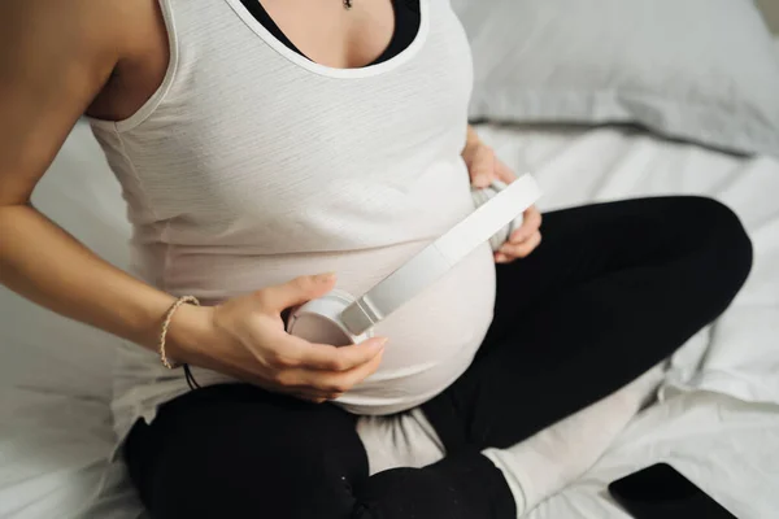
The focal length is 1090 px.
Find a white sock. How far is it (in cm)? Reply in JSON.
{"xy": [399, 441], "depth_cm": 101.0}
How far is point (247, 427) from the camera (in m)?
0.899
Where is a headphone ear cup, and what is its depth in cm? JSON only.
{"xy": [325, 321], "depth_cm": 84.3}
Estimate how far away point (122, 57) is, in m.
0.774
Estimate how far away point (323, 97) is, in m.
0.833
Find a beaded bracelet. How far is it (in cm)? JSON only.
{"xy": [168, 325], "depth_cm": 85.3}
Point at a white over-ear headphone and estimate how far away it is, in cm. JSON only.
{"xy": [417, 271], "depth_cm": 77.8}
